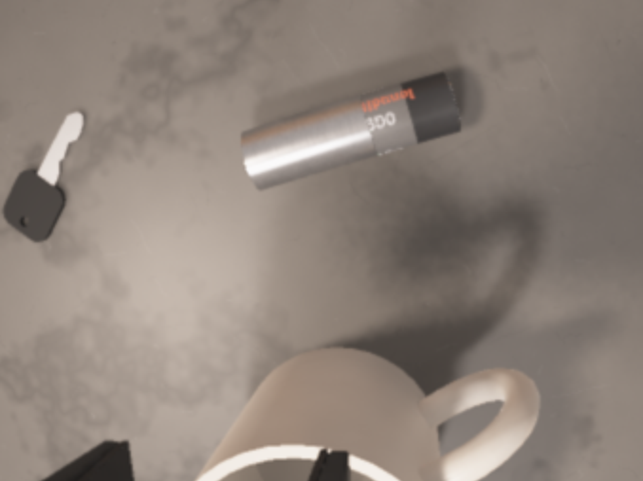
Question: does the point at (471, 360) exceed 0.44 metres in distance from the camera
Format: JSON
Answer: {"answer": false}

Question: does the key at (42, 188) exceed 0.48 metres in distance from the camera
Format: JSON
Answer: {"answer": false}

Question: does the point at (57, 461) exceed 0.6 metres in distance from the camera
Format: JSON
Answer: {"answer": false}

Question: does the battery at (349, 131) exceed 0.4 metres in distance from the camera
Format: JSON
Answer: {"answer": false}

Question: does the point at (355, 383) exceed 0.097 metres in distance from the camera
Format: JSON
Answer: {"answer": true}

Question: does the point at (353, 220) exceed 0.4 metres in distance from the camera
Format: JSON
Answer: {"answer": false}

